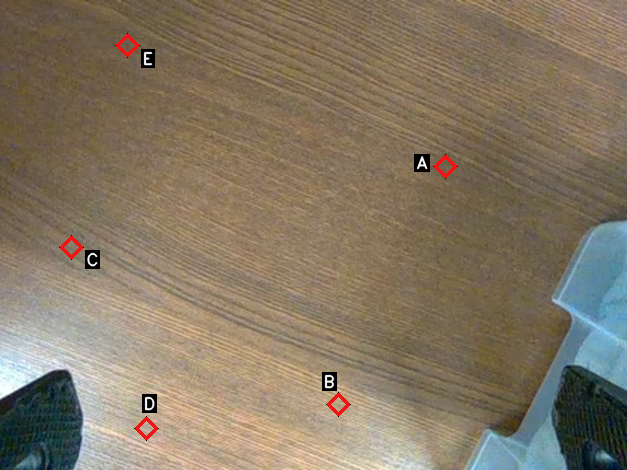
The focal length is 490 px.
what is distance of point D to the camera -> 35.3 cm
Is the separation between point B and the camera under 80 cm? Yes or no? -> yes
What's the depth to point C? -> 34.5 cm
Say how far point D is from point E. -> 27.0 cm
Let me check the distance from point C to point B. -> 21.9 cm
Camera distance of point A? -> 34.5 cm
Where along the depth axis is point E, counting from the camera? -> 33.7 cm
